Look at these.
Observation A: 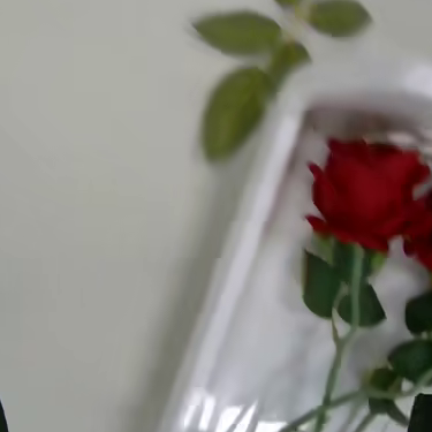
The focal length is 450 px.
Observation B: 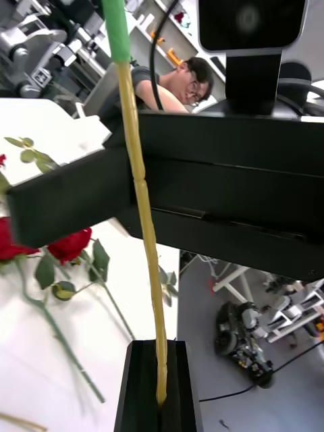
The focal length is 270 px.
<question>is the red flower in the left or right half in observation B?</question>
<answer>Left.</answer>
